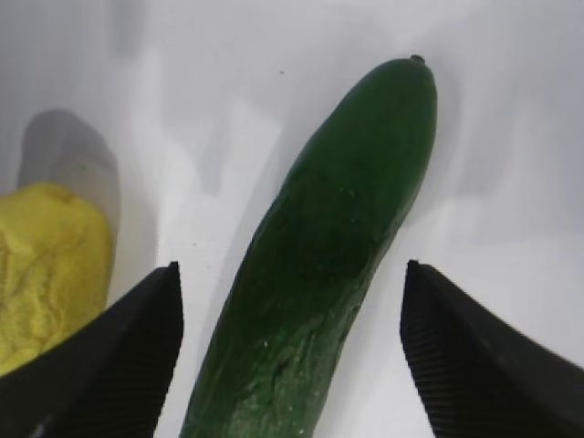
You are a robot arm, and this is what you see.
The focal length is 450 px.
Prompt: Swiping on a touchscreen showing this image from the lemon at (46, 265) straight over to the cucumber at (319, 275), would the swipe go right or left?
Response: Right.

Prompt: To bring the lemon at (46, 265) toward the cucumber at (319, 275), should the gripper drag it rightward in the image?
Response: Yes.

